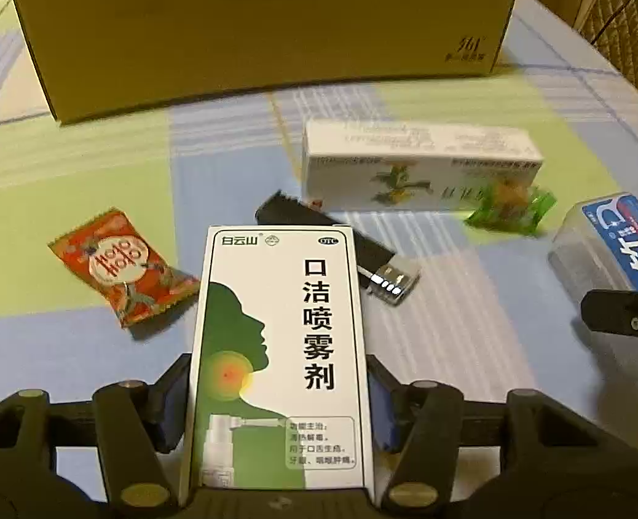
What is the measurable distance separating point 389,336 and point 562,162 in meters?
0.19

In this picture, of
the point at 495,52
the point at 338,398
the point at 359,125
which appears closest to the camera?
the point at 338,398

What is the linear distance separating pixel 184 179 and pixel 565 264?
0.682ft

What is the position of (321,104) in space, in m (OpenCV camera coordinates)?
(0.002, -0.103, 0.293)

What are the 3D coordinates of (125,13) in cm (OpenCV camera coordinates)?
(-10.7, -14.1, 21.8)

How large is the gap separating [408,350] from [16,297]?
0.607ft

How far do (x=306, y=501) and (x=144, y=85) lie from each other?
0.891 ft

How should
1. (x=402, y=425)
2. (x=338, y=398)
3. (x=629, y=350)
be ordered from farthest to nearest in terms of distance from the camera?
(x=629, y=350) > (x=338, y=398) > (x=402, y=425)

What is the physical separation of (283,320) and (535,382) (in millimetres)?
122

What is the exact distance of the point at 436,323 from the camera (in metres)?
0.20

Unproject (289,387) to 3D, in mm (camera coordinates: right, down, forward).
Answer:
(-8, 37, 129)

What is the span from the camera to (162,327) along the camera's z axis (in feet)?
0.61

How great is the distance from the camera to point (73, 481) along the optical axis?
0.14m

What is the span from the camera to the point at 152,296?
183mm

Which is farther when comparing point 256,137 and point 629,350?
point 256,137

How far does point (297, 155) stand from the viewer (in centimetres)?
26.0

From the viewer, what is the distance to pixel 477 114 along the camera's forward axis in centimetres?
30.2

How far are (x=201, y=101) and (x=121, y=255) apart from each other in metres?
0.14

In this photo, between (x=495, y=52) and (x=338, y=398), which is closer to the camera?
(x=338, y=398)

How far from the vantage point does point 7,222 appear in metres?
0.21

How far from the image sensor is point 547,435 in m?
0.08

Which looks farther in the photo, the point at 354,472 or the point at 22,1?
the point at 22,1

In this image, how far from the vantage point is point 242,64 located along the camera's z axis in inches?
10.74
